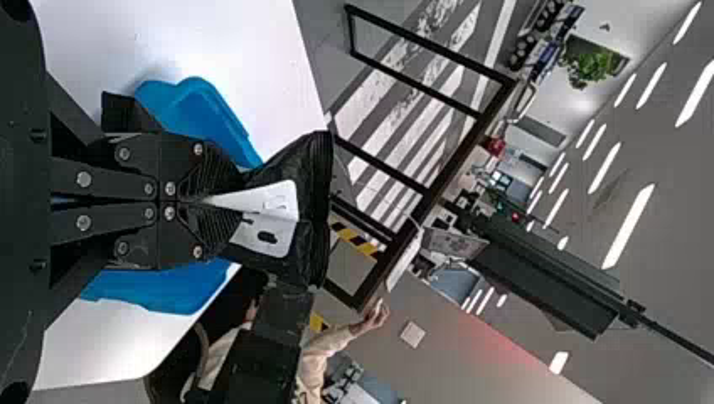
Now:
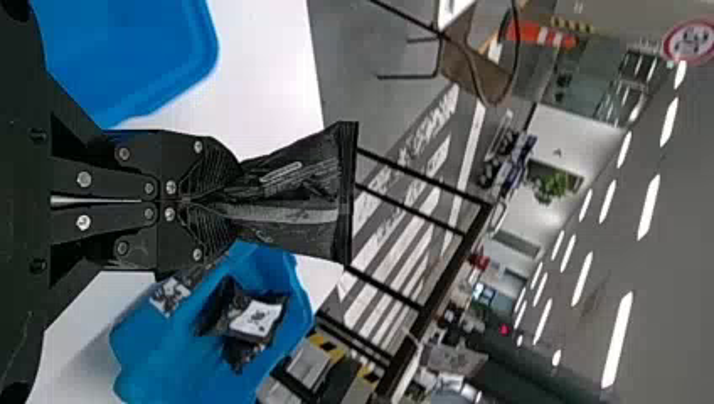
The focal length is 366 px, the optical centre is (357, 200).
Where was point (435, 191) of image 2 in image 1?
[457, 71]
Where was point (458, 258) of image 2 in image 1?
[470, 141]
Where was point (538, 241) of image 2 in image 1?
[564, 129]
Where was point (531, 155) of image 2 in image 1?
[573, 30]
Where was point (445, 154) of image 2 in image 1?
[472, 26]
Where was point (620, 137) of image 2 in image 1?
[684, 9]
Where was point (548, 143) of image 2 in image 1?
[595, 16]
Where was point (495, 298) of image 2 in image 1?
[512, 186]
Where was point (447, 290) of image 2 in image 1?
[453, 175]
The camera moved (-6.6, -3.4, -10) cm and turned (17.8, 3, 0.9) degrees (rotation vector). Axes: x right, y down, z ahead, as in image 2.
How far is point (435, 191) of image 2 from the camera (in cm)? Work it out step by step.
In image 1: (457, 71)
Lens distortion: small
Corrected for the turn = (457, 71) rotated by (-17.8, -3, -0.9) degrees = (430, 189)
Parallax in x = 430 − 435 = -5 px, too small to triangulate
Depth by eye ≈ 484.6 cm
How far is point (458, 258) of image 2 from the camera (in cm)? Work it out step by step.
In image 1: (470, 141)
Lens distortion: small
Corrected for the turn = (470, 141) rotated by (-17.8, -3, -0.9) degrees = (449, 254)
Parallax in x = 449 − 458 = -9 px, too small to triangulate
Depth by eye ≈ 159.7 cm
